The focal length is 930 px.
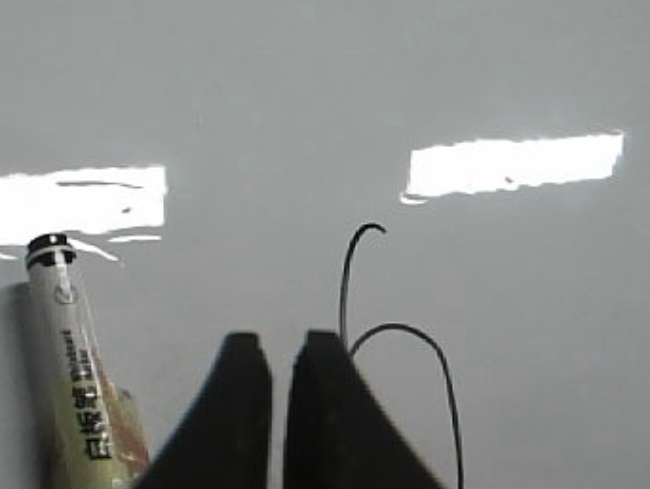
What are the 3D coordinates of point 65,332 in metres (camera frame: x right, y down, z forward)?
(-0.075, 0.025, 0.274)

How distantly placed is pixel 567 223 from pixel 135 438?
268 millimetres

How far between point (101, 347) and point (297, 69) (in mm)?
170

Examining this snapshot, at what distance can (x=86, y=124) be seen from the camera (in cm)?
34.1

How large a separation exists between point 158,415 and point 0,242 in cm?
7.5

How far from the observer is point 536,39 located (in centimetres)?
54.4

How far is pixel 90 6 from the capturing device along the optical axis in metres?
0.37

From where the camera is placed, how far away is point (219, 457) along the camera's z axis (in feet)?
0.28

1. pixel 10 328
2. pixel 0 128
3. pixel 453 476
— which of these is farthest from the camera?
pixel 453 476

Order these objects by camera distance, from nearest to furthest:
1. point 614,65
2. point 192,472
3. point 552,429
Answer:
point 192,472 < point 552,429 < point 614,65

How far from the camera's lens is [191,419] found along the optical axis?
91 millimetres

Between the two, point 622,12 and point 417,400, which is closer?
point 417,400

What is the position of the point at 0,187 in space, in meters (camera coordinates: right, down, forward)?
(-0.109, -0.019, 0.311)

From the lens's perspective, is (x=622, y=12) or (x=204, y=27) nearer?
(x=204, y=27)

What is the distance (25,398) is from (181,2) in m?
0.19

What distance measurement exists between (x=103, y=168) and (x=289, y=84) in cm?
10.8

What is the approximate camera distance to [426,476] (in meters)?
0.08

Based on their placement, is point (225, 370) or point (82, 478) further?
point (82, 478)

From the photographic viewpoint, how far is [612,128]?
53.9cm

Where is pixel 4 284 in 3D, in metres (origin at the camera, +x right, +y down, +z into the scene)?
(-0.101, 0.013, 0.297)

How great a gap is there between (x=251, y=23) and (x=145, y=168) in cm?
10.5

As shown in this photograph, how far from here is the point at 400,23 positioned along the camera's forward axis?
0.48m

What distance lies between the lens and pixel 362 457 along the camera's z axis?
0.09m
